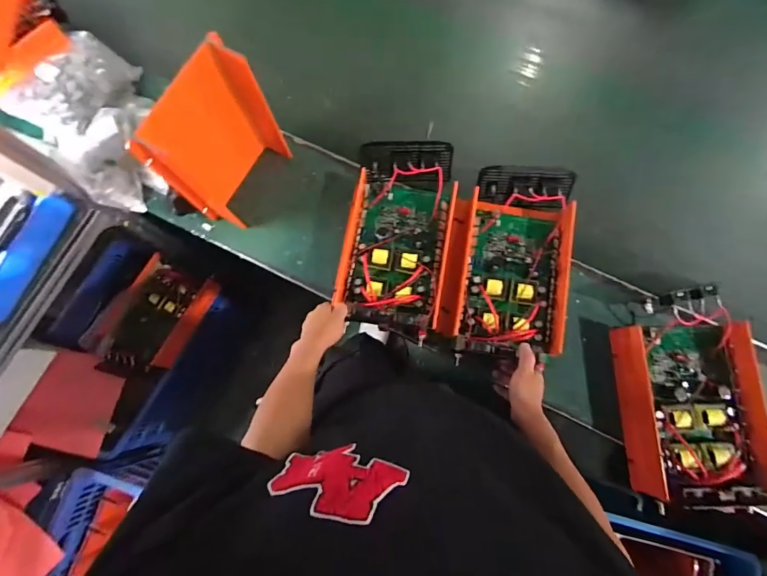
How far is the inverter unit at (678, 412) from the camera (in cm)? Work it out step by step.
Edge pixels: (675, 290), (707, 509)
Physical size ≈ 39.0 cm
Apparent size = √((707 − 675)² + (509 − 290)²) = 221 px
Focal length ≈ 410 px
Depth = focal length × physical size / apparent size = 410 × 39.0 / 221 = 72.4 cm
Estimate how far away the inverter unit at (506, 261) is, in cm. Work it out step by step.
Edge pixels: (516, 165), (498, 354)
Physical size ≈ 36.7 cm
Apparent size = √((516 − 498)² + (354 − 165)²) = 190 px
Depth = focal length × physical size / apparent size = 410 × 36.7 / 190 = 79.2 cm
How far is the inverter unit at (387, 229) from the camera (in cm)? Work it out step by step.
Edge pixels: (416, 140), (385, 330)
Physical size ≈ 38.5 cm
Apparent size = √((416 − 385)² + (330 − 140)²) = 193 px
Depth = focal length × physical size / apparent size = 410 × 38.5 / 193 = 81.8 cm
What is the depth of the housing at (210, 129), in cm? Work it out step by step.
Edge pixels: (244, 57), (157, 174)
Physical size ≈ 27.4 cm
Apparent size = √((244 − 157)² + (174 − 57)²) = 146 px
Depth = focal length × physical size / apparent size = 410 × 27.4 / 146 = 76.9 cm
